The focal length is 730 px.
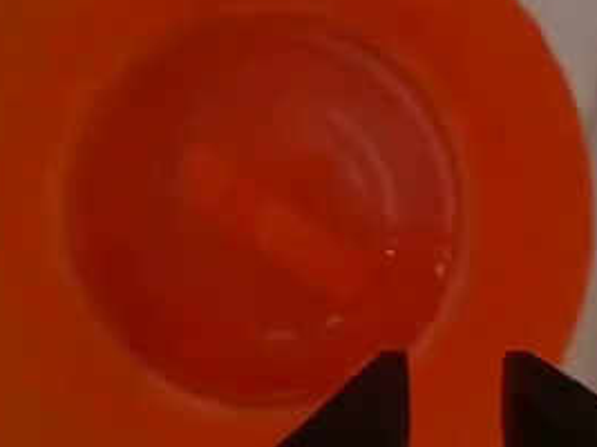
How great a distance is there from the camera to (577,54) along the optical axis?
0.516 ft

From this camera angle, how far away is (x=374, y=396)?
0.09 metres

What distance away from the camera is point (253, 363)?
13.7cm

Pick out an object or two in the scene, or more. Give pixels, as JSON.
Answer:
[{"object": "orange bowl", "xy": [242, 193]}]

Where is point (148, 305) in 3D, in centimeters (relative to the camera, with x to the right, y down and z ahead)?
(-2.7, 1.5, 13.6)

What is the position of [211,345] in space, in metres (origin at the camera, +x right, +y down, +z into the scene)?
(-0.016, 0.023, 0.137)

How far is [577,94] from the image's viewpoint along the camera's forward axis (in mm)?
157

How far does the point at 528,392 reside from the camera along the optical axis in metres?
0.09

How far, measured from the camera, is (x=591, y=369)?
15.8 centimetres

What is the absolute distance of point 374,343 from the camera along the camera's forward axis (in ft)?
0.45

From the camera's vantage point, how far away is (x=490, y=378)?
0.410ft
